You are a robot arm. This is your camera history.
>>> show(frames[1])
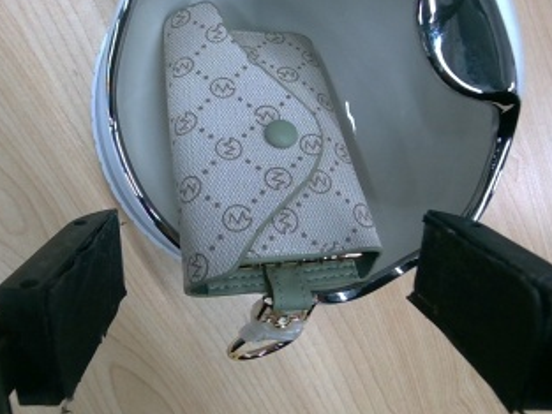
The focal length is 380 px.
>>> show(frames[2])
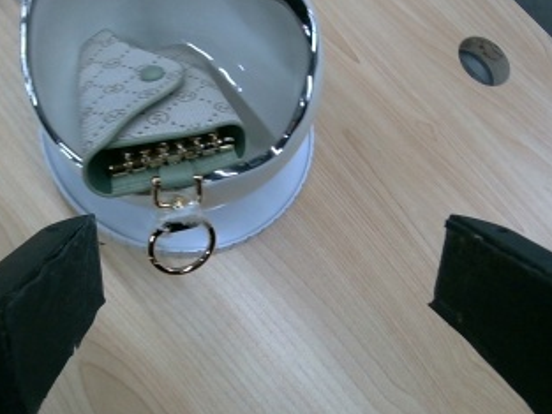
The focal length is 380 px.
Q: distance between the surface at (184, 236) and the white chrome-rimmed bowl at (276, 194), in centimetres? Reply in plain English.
~6.2 cm
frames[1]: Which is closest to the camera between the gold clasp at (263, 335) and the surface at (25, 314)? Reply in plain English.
The surface at (25, 314) is closer to the camera.
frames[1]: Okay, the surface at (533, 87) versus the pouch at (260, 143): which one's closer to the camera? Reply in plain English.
The closer one is the pouch at (260, 143).
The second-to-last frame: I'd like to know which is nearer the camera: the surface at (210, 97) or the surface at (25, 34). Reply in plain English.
The surface at (210, 97) is nearer the lens.
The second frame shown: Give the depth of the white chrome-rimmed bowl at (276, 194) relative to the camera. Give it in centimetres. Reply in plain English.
23.6 cm or so.
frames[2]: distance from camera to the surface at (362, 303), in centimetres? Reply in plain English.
That's 24.6 cm.
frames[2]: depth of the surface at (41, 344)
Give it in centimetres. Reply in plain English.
The camera is 6.4 cm from the surface at (41, 344).
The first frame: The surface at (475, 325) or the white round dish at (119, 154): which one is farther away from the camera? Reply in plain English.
The white round dish at (119, 154), by depth.
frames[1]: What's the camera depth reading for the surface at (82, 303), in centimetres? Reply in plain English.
It's 7.4 cm away.
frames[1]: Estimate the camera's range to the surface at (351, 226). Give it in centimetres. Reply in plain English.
That's 12.1 cm.
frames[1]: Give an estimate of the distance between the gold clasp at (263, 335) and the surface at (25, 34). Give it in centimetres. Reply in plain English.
About 16.6 cm apart.
